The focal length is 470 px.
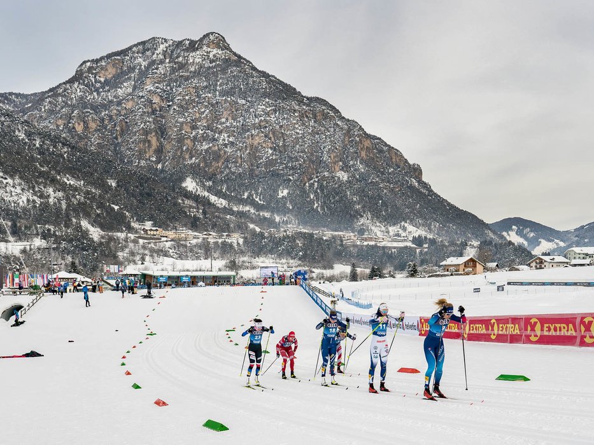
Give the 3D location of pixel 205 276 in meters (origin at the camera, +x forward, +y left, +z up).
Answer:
(74.46, 14.32, -8.54)

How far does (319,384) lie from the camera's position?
13.0m

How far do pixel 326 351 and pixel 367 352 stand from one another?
715cm

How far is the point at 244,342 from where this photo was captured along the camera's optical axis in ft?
78.3

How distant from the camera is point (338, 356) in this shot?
14.3 m

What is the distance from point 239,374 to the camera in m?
15.0

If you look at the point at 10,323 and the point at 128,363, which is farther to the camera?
the point at 10,323

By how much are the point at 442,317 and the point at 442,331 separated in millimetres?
330

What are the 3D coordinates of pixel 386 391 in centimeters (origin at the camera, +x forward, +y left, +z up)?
(1126, -212, -404)

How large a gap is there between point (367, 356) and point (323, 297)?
2969 cm

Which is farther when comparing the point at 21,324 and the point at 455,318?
the point at 21,324

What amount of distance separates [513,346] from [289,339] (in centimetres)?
1005

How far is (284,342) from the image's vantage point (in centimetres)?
1420

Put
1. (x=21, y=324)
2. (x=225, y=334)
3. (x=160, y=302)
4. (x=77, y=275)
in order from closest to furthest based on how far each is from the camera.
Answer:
1. (x=225, y=334)
2. (x=21, y=324)
3. (x=160, y=302)
4. (x=77, y=275)

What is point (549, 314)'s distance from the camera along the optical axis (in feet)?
60.1

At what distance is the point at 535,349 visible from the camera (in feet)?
56.8

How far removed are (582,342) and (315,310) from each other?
2199 centimetres

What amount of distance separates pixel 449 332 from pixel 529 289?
141 feet

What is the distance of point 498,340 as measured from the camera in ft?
64.7

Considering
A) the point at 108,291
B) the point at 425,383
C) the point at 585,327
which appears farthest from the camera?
the point at 108,291

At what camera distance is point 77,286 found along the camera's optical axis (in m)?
58.7

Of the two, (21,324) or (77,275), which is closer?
(21,324)

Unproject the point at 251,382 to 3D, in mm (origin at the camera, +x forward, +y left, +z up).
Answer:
(13338, 1284, -4496)
